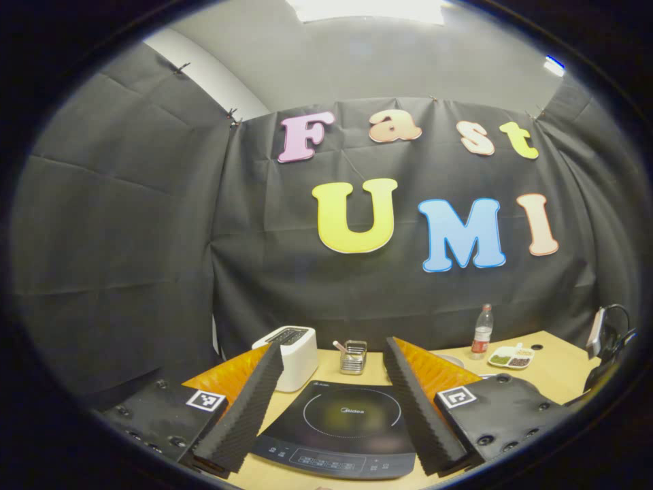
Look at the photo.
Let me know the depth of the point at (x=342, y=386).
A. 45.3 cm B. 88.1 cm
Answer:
A. 45.3 cm
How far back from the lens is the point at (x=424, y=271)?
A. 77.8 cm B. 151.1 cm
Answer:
A. 77.8 cm
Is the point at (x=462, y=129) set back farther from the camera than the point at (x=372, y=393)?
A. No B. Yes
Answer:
B. Yes
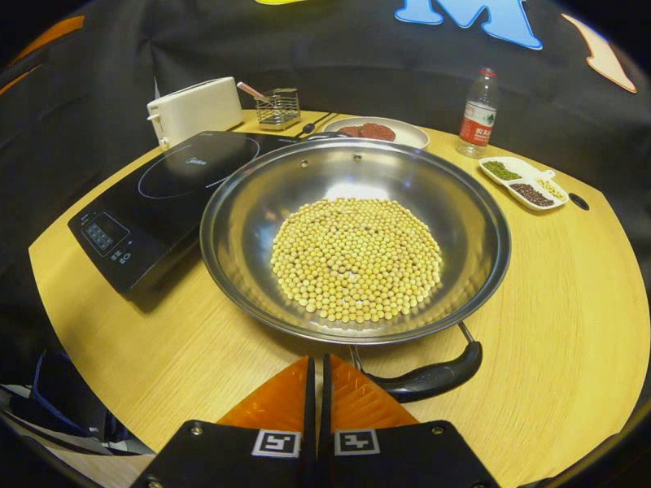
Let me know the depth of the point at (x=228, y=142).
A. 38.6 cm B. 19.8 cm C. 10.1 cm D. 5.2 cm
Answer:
A. 38.6 cm
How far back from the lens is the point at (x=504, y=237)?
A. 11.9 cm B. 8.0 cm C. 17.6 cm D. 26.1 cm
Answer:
C. 17.6 cm
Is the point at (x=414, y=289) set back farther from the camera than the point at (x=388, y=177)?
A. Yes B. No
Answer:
B. No
